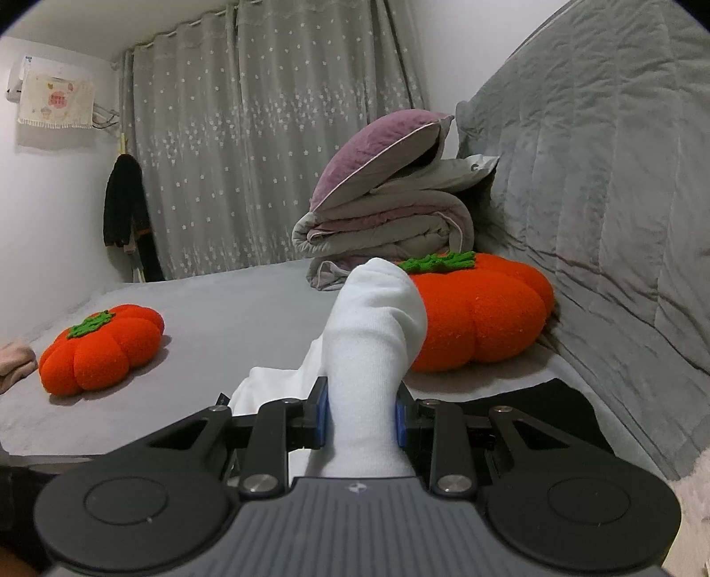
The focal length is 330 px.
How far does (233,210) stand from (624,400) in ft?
8.620

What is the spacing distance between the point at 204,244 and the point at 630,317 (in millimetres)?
2747

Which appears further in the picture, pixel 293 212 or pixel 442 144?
pixel 293 212

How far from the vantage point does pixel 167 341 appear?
0.749 meters

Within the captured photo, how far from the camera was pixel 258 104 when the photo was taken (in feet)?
6.919

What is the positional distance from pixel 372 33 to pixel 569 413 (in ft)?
8.924

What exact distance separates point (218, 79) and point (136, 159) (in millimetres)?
1013

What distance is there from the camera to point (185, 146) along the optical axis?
87.38 inches

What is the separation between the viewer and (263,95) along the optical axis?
2.080 m

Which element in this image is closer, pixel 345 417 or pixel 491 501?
pixel 491 501

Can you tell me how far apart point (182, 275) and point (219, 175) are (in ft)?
2.991

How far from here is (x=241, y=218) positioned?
7.944ft

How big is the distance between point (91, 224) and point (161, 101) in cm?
120.9

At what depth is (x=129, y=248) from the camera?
226.9cm

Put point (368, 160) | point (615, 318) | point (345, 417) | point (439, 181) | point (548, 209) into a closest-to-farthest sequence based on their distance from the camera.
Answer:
point (345, 417)
point (615, 318)
point (548, 209)
point (368, 160)
point (439, 181)

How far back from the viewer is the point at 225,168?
2288 millimetres

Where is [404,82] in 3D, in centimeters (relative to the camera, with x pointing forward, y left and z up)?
(203.7, -36.3, 168.5)

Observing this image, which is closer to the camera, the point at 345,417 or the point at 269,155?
the point at 345,417

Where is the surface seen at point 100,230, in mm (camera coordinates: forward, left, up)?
(2128, 2161, 656)

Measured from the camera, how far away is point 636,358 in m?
0.285

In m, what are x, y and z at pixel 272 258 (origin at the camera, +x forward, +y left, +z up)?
(2.450, 0.636, 0.373)

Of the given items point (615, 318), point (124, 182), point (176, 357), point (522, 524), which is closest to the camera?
point (522, 524)

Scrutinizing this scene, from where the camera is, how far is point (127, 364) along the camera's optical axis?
57.2 centimetres
